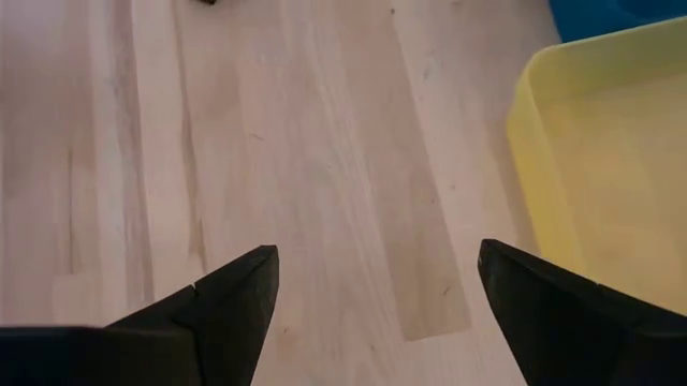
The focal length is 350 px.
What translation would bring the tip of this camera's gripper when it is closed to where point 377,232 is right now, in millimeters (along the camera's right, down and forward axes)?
(14, 9, 151)

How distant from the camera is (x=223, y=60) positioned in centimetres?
30.7

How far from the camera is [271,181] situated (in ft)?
0.916

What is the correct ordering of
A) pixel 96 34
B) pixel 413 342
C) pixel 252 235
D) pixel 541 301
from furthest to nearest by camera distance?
pixel 96 34 > pixel 252 235 > pixel 413 342 > pixel 541 301

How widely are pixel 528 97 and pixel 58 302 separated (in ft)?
1.266

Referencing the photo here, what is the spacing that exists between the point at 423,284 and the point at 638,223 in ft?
0.498

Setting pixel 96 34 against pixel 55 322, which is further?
pixel 96 34

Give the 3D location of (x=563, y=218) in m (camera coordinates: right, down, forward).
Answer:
(0.120, 0.013, 0.188)

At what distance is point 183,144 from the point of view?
0.297 meters

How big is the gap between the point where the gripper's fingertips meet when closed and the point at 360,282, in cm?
15.3

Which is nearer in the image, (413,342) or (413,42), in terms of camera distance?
(413,342)

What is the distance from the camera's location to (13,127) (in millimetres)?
327

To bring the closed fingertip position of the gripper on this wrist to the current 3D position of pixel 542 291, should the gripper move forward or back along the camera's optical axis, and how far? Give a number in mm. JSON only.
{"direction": "back", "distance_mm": 33}

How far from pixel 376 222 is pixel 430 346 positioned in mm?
95

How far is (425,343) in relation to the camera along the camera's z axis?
24.0cm

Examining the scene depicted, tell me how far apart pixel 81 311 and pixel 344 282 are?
22.0 cm

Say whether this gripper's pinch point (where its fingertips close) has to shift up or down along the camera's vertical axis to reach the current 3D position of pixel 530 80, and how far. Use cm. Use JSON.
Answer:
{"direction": "up", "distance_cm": 9.1}

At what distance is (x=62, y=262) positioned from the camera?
0.962 feet

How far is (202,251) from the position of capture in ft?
0.908

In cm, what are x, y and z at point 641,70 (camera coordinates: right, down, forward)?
(20.6, -8.7, 23.7)

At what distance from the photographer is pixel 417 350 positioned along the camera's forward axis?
24.0cm

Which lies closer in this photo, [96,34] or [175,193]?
[175,193]

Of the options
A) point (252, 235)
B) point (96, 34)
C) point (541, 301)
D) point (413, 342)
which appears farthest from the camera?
point (96, 34)

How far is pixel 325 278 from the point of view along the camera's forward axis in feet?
0.849

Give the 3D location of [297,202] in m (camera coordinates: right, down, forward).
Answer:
(-0.036, 0.005, 0.273)

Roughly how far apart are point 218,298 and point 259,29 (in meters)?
0.297
